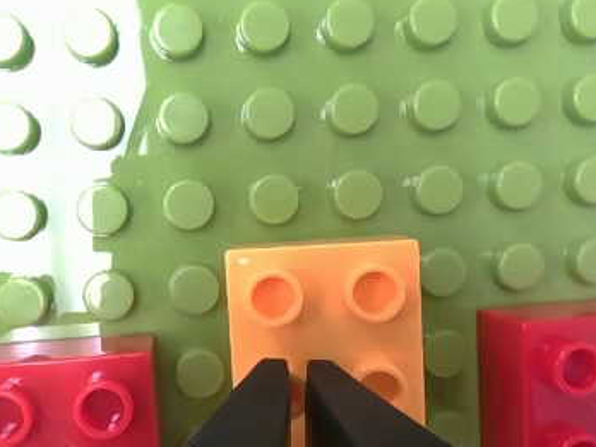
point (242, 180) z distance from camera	5.2 inches
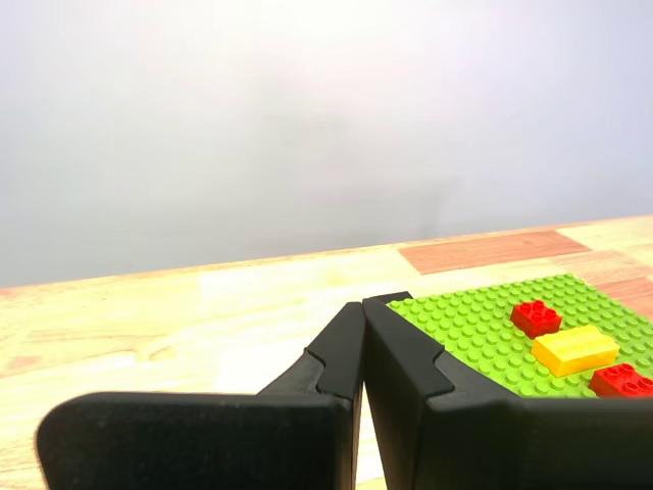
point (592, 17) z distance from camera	42.5 inches
